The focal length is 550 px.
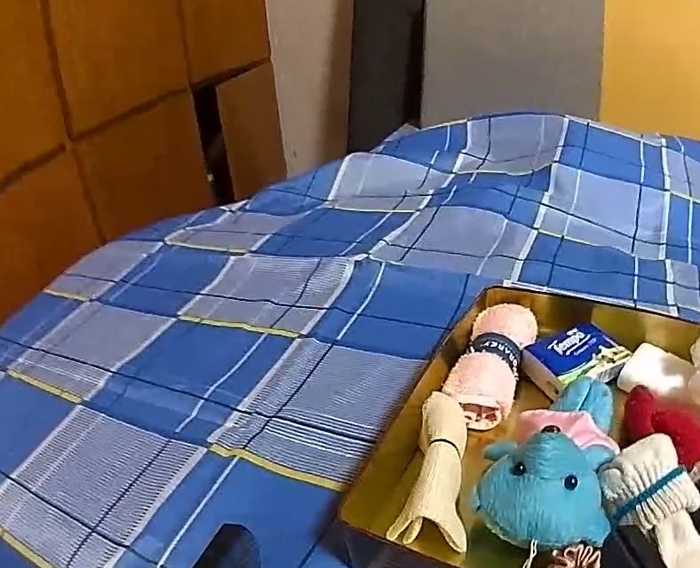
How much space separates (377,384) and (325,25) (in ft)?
4.107

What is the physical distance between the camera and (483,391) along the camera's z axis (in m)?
0.379

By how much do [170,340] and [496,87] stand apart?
0.845 meters

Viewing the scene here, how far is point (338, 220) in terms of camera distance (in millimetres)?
774

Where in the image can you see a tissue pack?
(575, 352)

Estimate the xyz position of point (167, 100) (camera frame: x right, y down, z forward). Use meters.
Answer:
(-0.405, -0.411, 1.114)

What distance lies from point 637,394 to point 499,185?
46.6 cm

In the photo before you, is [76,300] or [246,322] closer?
[246,322]

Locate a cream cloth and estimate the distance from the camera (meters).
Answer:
[437, 472], 0.308 meters

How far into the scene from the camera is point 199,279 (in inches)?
26.71

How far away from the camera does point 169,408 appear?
0.468 metres

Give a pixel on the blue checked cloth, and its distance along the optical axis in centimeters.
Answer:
(228, 374), 50.1 centimeters

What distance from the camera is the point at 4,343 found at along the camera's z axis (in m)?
0.636

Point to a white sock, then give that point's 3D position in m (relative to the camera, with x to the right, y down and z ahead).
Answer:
(655, 490), at (0.168, 0.110, 0.252)

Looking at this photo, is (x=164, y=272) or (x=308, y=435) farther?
(x=164, y=272)

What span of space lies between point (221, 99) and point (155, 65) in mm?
223

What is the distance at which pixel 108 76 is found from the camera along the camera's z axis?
37.10 inches

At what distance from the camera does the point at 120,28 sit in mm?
943

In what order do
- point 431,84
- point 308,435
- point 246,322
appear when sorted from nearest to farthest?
1. point 308,435
2. point 246,322
3. point 431,84

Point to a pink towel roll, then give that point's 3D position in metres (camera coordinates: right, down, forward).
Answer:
[495,366], at (0.108, 0.060, 0.394)

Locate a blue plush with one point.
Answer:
(535,490)

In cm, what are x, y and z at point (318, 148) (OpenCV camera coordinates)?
(-10.1, -40.8, 161.2)

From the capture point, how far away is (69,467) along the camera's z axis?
0.419 m
